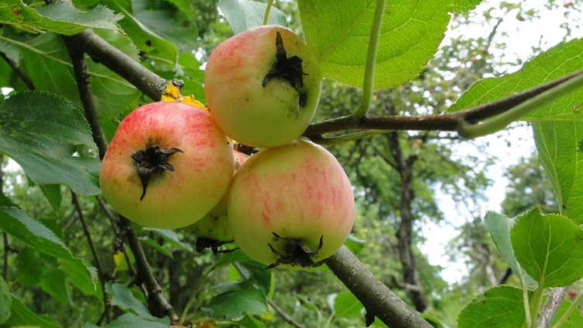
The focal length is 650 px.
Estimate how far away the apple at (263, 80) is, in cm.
23.4
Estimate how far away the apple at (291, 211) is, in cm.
23.8
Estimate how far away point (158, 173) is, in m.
0.247
